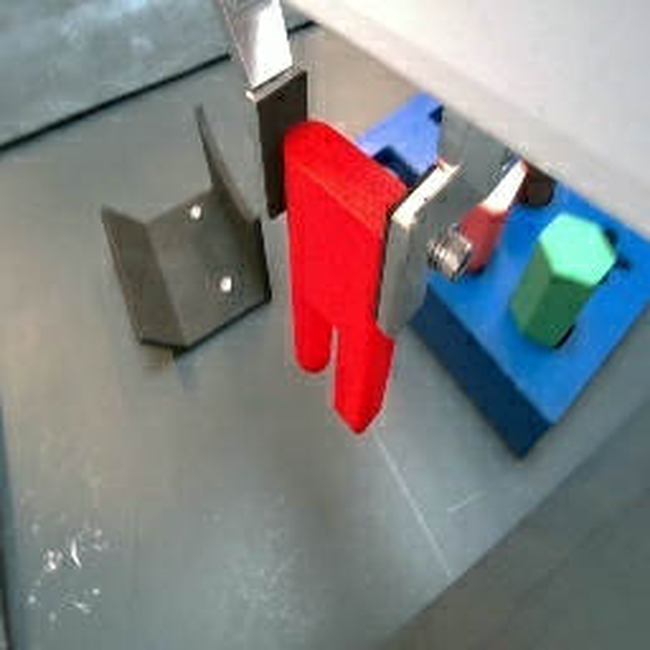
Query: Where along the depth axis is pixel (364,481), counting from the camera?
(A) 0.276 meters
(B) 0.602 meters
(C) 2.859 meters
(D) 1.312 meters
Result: A
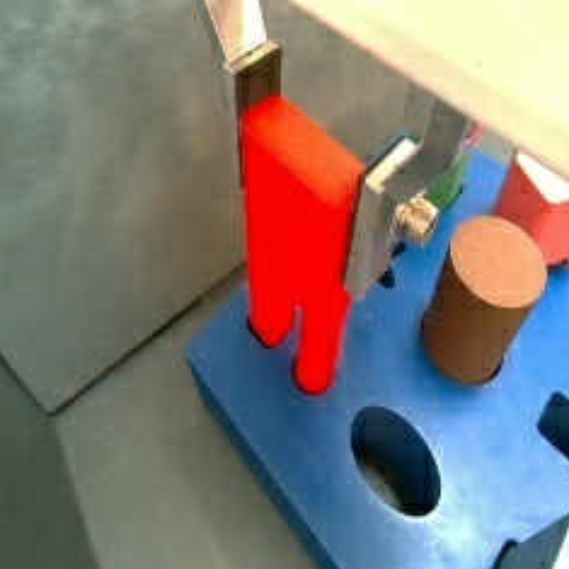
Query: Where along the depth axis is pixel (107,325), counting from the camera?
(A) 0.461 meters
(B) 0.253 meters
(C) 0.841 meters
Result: B
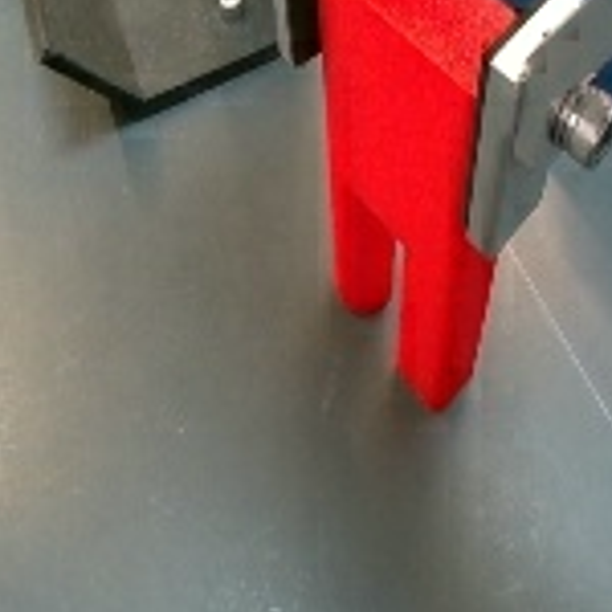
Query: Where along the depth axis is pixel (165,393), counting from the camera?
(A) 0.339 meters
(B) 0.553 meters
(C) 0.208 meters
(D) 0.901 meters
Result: C
